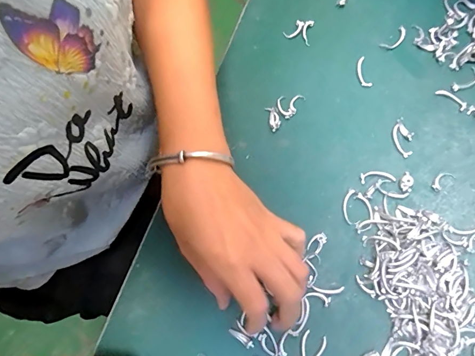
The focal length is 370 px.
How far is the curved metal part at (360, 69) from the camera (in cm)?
35.2
